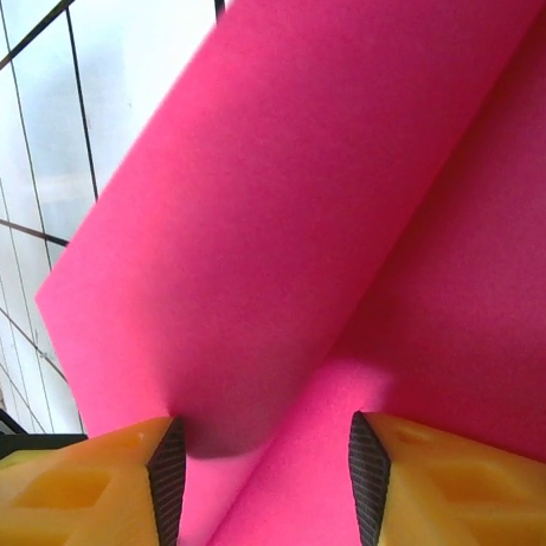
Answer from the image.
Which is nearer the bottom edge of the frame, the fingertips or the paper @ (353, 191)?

The fingertips

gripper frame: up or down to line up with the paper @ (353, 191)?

up

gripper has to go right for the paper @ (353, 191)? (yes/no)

Yes

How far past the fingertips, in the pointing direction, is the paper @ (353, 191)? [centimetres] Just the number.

0.6

